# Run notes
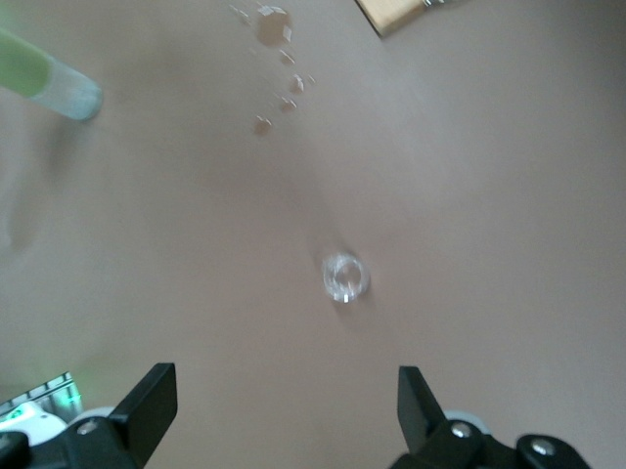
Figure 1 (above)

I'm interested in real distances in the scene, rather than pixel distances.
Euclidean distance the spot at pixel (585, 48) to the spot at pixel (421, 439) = 48.7 centimetres
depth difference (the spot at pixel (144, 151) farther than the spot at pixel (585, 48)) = 16.1 centimetres
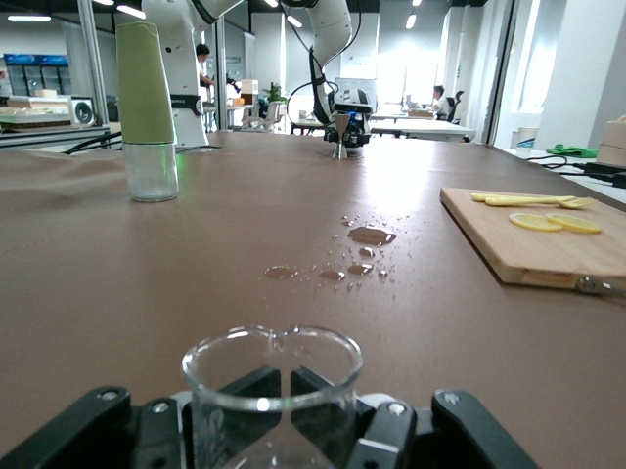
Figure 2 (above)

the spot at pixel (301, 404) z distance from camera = 10.1 centimetres
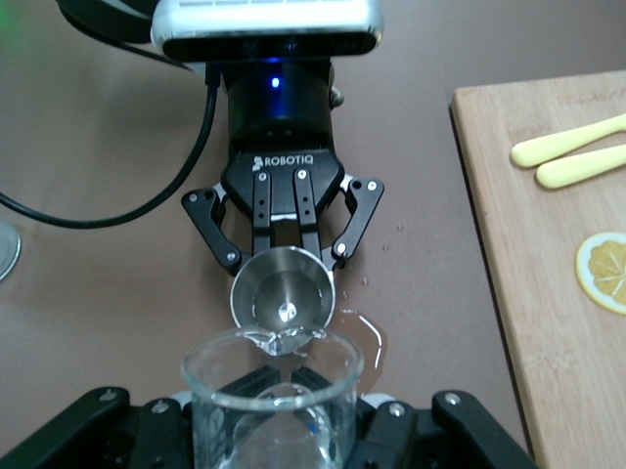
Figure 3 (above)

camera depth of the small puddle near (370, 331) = 28.4 centimetres
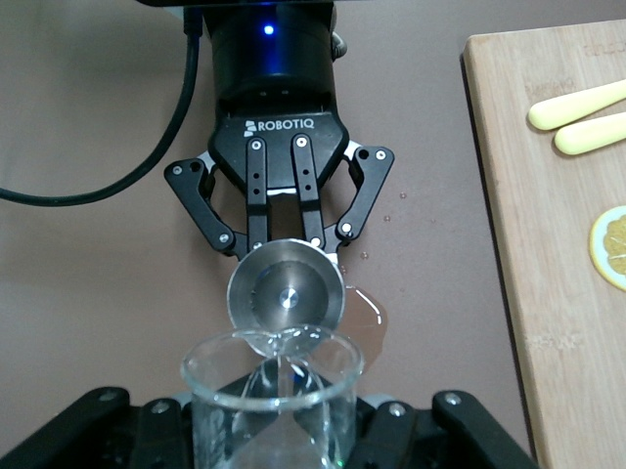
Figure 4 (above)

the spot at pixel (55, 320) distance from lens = 29.0 centimetres
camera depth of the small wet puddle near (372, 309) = 27.3 centimetres
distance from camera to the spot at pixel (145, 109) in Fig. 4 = 33.2 centimetres
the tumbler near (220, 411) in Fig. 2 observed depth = 9.6 centimetres
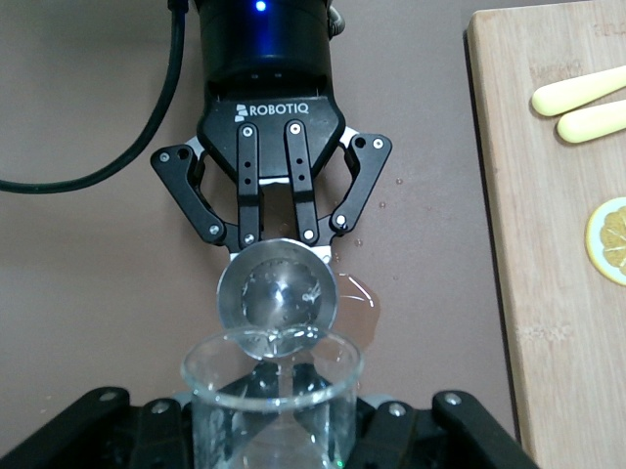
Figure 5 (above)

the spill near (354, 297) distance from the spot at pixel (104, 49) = 29.7 centimetres
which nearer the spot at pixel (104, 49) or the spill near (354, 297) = the spill near (354, 297)
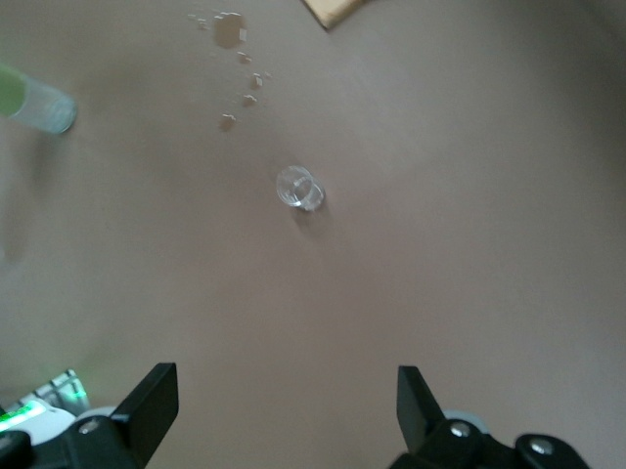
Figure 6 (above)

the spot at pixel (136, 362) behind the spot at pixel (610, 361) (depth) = 17.2 centimetres
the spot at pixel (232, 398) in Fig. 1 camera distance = 49.4 centimetres
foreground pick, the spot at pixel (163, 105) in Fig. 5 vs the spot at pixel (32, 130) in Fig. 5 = the spot at pixel (163, 105) in Fig. 5
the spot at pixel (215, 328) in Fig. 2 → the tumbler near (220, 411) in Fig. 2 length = 16.4 centimetres
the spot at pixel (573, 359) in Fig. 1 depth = 39.0 centimetres
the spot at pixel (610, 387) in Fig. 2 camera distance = 21.2 centimetres
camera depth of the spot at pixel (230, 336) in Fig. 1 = 50.5 centimetres
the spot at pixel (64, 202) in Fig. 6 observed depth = 64.9 centimetres
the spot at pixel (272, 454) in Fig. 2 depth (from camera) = 10.8 centimetres
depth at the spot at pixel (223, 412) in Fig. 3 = 9.7 centimetres
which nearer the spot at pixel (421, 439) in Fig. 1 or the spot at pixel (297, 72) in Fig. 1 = the spot at pixel (421, 439) in Fig. 1
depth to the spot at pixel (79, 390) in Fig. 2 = 19.4 centimetres
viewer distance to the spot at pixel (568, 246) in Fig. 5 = 25.0 centimetres
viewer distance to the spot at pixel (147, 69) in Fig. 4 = 34.3 centimetres
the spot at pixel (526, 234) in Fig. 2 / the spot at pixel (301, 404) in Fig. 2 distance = 39.1 centimetres
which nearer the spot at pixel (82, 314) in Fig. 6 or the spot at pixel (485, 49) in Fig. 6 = the spot at pixel (485, 49) in Fig. 6
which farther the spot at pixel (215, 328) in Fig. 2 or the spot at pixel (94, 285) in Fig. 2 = the spot at pixel (94, 285) in Fig. 2
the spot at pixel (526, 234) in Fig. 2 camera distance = 41.0 centimetres
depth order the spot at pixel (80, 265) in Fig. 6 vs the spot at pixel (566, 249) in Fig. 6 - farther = the spot at pixel (80, 265) in Fig. 6
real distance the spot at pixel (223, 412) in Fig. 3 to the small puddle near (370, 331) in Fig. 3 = 20.0 centimetres
